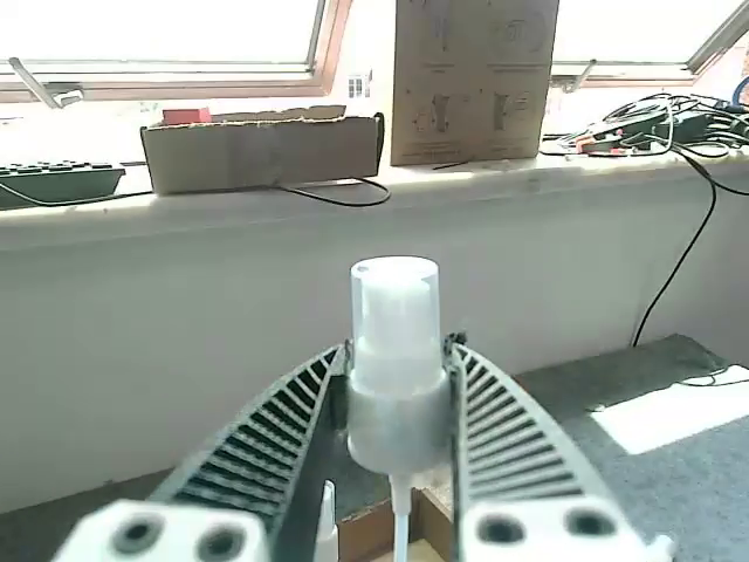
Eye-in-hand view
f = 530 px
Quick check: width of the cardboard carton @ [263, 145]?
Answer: 2.1 inches
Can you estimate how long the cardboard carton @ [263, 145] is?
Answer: 7.2 inches
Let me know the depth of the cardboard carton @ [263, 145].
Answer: 16.1 inches
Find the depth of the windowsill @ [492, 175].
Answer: 20.4 inches
